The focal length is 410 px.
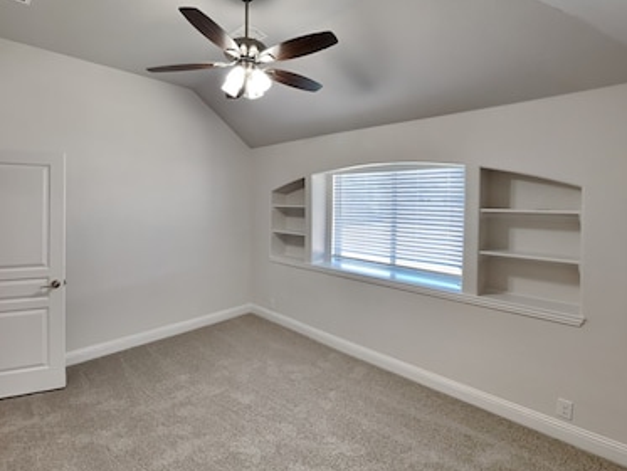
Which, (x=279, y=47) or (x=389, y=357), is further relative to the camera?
(x=389, y=357)

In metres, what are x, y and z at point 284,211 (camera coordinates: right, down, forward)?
(-0.40, -0.31, 5.37)

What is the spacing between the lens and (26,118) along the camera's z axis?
336 centimetres

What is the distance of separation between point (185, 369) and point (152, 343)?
2.71 ft

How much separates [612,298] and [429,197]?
5.57 feet

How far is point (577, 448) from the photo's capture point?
2734 mm

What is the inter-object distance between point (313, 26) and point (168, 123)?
7.09 ft

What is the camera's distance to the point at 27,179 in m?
3.10

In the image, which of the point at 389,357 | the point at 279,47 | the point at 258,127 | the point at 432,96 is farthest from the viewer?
the point at 258,127

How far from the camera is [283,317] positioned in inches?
199

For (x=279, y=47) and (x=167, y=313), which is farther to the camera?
(x=167, y=313)

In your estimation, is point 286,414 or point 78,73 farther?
point 78,73

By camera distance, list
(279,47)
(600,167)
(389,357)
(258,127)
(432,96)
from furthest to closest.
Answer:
(258,127) > (389,357) > (432,96) > (600,167) > (279,47)

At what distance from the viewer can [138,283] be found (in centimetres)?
425

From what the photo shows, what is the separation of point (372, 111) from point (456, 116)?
2.39 ft

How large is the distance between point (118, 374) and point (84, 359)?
1.72 feet

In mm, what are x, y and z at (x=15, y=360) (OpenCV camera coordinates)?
(-2386, 1003, 3071)

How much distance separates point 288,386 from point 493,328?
1686 millimetres

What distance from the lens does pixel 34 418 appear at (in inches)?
108

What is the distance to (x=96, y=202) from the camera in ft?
12.7

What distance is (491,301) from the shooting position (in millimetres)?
3181

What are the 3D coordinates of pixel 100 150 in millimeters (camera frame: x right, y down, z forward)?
(-2087, -819, 3849)

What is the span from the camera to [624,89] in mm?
2575
